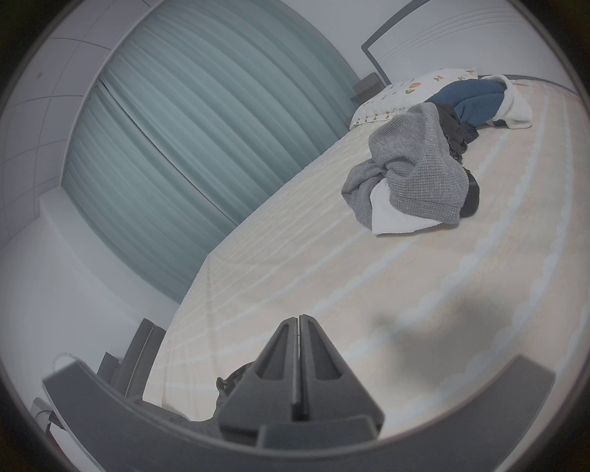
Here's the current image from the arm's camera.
the spot at column 263, row 187 camera distance - 135.5 cm
viewer distance to the spot at column 394, row 272 - 17.2 cm
camera proximity the spot at column 173, row 252 vs the spot at column 251, row 263 - The spot at column 251, row 263
the spot at column 183, row 336 distance to camera - 46.3 cm
depth reading for the spot at column 261, row 270 - 40.7 cm
the spot at column 391, row 157 range from camera - 18.1 cm
